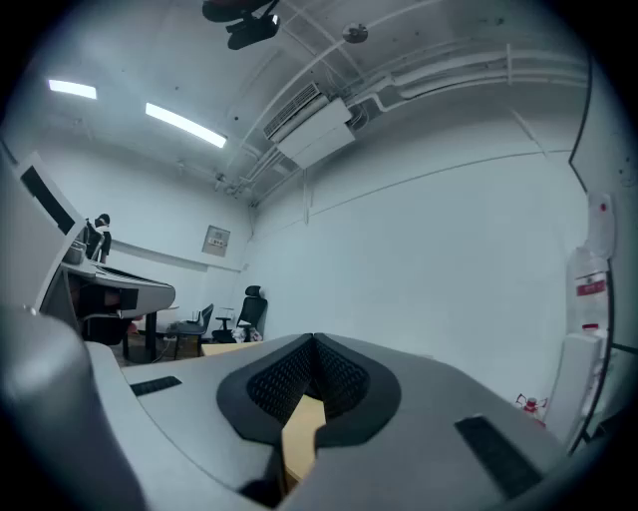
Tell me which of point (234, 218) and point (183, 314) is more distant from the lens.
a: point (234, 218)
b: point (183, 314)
a
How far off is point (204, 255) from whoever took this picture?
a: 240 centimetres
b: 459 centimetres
a
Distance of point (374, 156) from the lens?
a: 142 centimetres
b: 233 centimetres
a
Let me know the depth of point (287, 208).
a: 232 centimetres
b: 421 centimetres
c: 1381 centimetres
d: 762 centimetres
a
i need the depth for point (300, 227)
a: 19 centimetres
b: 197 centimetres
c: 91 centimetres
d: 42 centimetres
b
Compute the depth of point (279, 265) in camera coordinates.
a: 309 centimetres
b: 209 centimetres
b
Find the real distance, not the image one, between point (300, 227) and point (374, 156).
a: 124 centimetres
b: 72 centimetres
a
